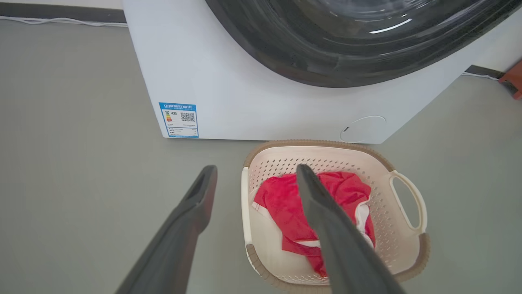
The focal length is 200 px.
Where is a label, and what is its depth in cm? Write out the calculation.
Location: (180, 117)
Opposite edges: (164, 120), (196, 120)
Apparent size = 196 - 164 = 32 px
Actual size ≈ 7.4 cm
Distance from the camera = focal length · actual size / apparent size = 200 · 7.4 / 32 = 46.2 cm
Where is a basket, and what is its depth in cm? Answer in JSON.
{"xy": [282, 266], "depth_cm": 40.9}
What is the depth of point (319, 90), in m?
0.419
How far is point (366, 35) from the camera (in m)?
0.321
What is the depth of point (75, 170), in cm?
46.5
